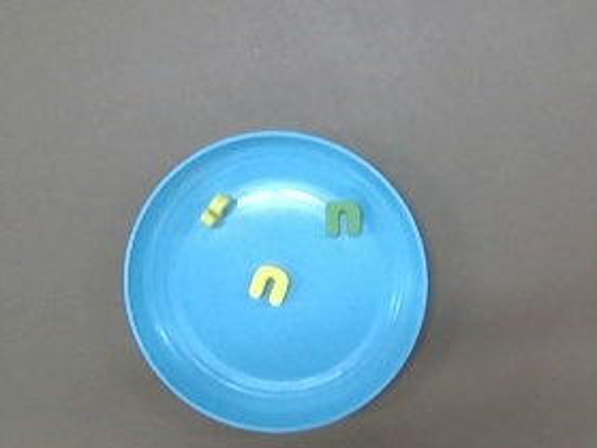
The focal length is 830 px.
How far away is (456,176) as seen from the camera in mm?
553

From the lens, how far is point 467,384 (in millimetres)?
563

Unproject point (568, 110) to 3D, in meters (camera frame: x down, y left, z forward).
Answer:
(-0.077, -0.182, 0.543)

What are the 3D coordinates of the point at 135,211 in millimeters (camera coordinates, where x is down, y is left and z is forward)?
(-9, 108, 574)

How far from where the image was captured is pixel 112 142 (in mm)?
571

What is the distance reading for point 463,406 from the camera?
56.5cm

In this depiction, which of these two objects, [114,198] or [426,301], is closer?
[426,301]

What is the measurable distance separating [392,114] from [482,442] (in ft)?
0.77

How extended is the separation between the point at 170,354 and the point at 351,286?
5.07 inches

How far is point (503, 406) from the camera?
1.844 ft

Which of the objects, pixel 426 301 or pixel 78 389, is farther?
pixel 78 389

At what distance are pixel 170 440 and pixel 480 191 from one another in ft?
0.89

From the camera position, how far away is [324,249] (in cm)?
55.9

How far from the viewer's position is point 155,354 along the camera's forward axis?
55.9cm

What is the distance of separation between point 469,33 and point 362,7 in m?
0.07

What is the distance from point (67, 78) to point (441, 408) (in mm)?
337

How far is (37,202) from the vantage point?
1.899ft

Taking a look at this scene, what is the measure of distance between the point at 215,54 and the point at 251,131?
56mm

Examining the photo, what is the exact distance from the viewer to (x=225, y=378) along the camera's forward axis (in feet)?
1.86

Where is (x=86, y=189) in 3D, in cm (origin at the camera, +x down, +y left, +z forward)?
(-2.3, 14.1, 57.5)
